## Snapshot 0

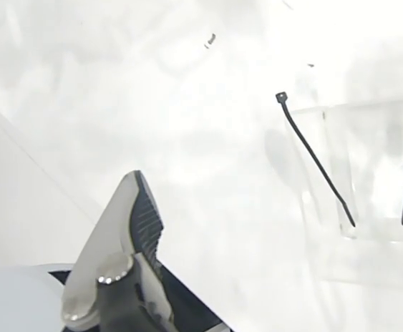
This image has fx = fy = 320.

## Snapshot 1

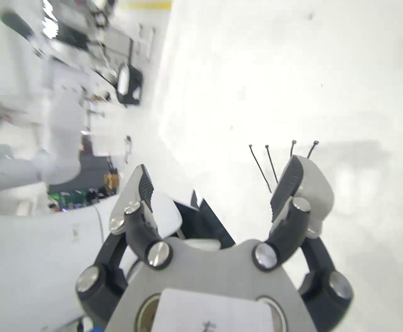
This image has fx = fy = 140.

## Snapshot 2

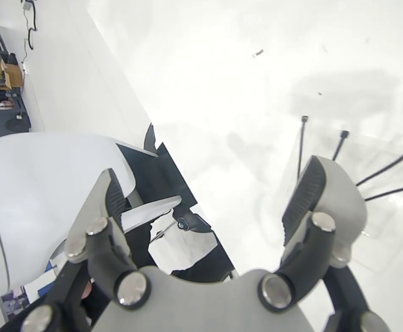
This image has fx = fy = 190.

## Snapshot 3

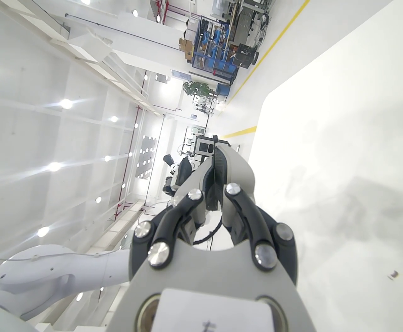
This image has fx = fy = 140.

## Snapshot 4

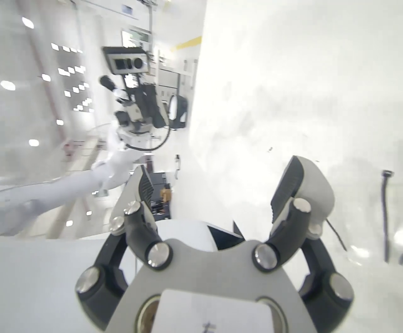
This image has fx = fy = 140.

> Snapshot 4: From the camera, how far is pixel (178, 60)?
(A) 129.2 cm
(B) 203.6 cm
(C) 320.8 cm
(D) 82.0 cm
C
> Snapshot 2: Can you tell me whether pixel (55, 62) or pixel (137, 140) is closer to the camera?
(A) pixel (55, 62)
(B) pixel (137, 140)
B
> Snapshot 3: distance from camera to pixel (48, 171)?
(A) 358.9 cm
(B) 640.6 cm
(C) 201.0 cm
A
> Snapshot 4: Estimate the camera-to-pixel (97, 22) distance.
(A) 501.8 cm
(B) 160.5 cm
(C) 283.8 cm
A
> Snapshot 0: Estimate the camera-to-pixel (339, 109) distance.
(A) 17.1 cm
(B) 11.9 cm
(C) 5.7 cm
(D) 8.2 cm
A
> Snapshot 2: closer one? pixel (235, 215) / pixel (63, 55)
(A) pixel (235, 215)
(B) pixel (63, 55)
A
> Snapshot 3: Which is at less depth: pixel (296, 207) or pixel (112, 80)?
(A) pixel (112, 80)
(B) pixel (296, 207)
B
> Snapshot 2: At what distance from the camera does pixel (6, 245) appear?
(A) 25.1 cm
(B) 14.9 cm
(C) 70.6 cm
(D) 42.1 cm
A
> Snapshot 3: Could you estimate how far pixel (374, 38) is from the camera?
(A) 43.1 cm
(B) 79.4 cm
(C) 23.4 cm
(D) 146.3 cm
C
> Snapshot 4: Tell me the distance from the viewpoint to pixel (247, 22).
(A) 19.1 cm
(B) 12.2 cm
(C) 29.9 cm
C
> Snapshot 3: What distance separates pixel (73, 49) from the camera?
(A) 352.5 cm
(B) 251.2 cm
A
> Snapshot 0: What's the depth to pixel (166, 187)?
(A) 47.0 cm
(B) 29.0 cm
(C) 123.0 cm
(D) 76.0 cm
B
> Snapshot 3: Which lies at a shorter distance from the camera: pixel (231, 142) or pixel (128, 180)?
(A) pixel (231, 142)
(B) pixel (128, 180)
A
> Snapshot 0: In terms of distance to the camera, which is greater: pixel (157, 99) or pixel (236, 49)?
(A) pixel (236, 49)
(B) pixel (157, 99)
B
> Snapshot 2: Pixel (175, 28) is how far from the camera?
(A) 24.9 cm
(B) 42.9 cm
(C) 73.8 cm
A
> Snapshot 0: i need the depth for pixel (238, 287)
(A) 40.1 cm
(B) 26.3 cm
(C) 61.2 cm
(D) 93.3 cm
B
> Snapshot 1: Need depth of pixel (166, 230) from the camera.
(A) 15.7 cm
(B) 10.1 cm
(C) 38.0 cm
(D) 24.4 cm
C
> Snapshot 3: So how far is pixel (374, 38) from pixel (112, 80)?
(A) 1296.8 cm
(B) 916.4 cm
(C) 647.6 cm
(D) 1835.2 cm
C
